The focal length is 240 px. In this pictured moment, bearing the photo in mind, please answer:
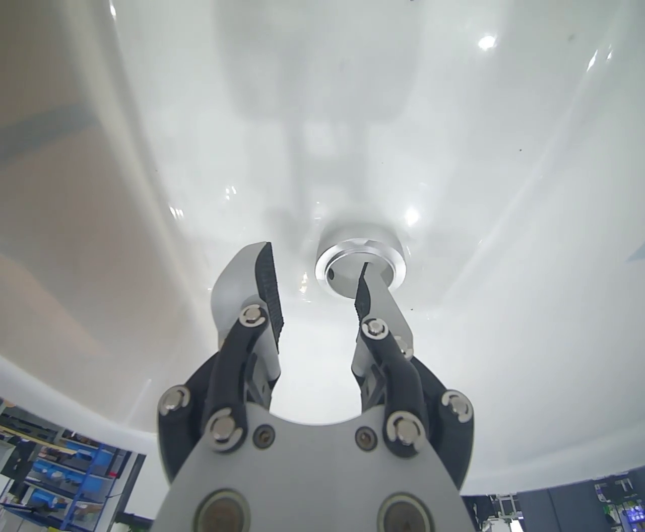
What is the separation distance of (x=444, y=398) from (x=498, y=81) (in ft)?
0.36

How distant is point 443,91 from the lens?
0.277ft

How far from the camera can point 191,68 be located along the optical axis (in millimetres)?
86

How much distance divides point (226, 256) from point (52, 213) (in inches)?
3.19

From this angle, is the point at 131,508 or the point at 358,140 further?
the point at 131,508

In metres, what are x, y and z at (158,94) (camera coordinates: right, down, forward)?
(-0.063, -0.071, 0.092)

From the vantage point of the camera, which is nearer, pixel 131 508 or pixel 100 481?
pixel 131 508

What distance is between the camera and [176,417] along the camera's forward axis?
0.07 metres

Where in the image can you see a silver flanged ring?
(360, 253)

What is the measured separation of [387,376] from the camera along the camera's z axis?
72mm

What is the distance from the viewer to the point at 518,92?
0.08 m

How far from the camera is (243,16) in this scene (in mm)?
75

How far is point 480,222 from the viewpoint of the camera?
0.12m

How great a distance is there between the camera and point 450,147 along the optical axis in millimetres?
97

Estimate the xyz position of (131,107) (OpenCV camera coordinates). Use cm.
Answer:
(-7.7, -6.8, 9.5)

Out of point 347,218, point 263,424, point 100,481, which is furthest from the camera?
point 100,481

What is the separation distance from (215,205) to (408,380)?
0.12 meters

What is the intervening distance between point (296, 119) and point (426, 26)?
0.05 m
